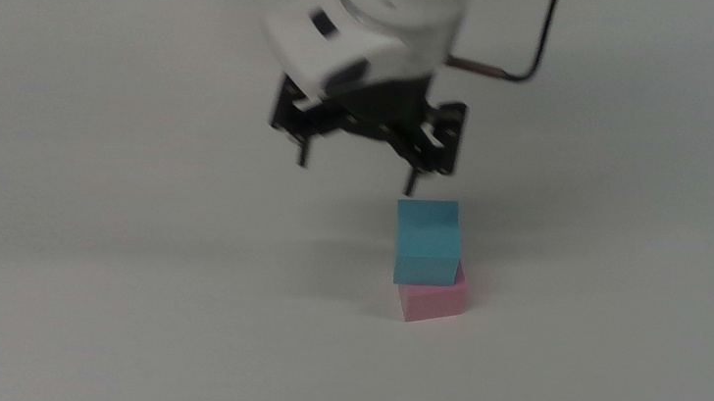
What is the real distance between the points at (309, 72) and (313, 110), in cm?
16.2
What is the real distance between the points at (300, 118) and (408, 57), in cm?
16.0
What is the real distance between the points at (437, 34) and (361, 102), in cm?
8.3
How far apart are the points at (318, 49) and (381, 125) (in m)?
0.126
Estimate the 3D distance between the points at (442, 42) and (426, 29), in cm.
2.4
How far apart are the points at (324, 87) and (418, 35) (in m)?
0.066
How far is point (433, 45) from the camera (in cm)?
55.5
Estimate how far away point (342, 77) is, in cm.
54.9
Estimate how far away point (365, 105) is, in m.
0.610
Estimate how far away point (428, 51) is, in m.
0.557
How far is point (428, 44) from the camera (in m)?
0.552
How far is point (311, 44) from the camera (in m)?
0.536
